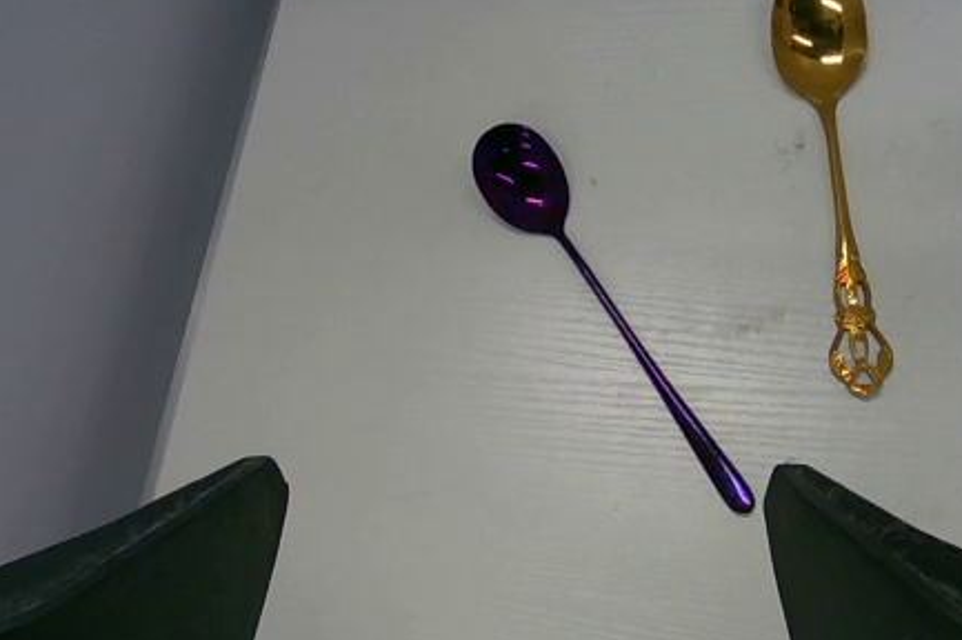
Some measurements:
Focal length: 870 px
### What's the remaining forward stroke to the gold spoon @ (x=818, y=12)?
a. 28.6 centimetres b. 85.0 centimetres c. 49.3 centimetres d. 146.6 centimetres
a

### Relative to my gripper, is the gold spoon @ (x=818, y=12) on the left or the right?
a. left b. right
b

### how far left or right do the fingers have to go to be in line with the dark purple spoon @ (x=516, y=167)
1.4 centimetres to the left

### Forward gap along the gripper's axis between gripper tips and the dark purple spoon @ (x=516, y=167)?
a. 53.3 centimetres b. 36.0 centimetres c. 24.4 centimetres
c

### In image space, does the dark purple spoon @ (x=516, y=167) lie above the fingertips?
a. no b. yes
b

